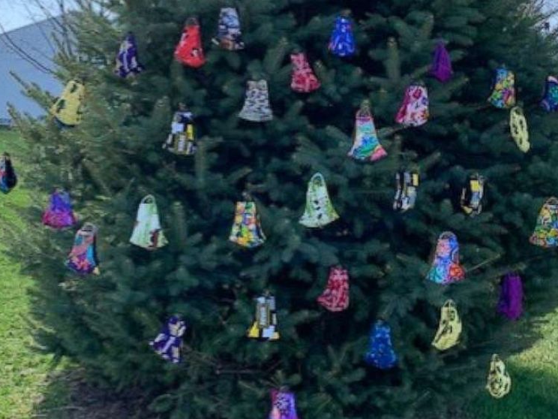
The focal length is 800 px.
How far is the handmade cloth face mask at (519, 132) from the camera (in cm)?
353.1
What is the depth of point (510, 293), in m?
3.682
